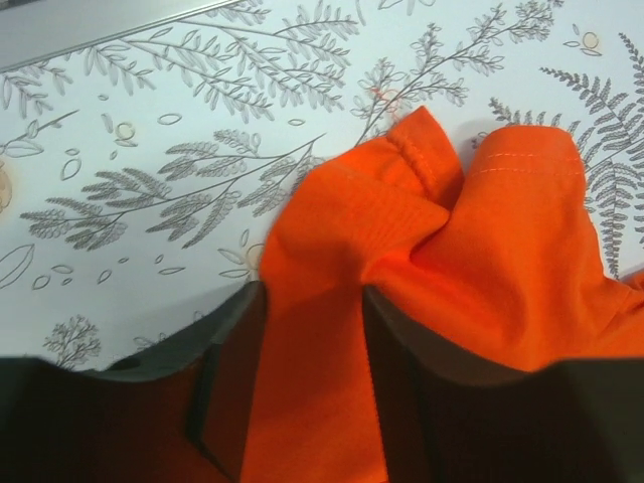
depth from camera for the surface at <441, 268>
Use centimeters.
15.0
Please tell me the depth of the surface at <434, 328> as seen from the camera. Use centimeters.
14.9
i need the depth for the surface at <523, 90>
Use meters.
0.169
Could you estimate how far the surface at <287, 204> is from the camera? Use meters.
0.152
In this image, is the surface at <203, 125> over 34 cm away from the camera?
Nope
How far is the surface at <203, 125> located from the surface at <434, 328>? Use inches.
4.6
